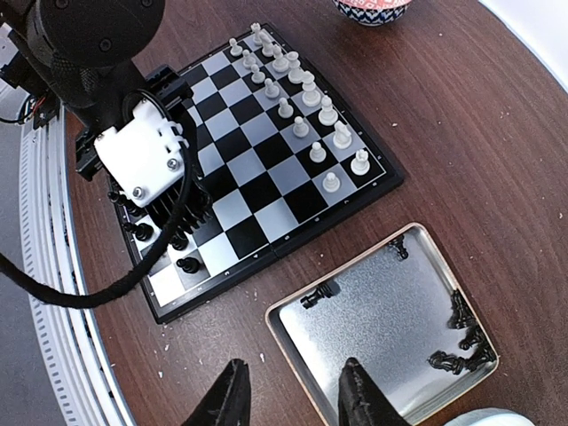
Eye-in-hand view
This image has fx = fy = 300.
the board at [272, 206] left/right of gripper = left
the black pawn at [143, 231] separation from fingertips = 25.0 cm
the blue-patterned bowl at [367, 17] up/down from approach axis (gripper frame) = 18.0 cm up
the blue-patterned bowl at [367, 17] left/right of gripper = right
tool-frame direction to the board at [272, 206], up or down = down
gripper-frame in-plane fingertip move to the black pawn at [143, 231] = 15.3 cm left, 4.8 cm down
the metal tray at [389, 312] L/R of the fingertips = right
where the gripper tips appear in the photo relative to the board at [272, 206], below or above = below
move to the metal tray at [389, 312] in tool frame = 9.0 cm right, 10.0 cm down, 13.4 cm forward
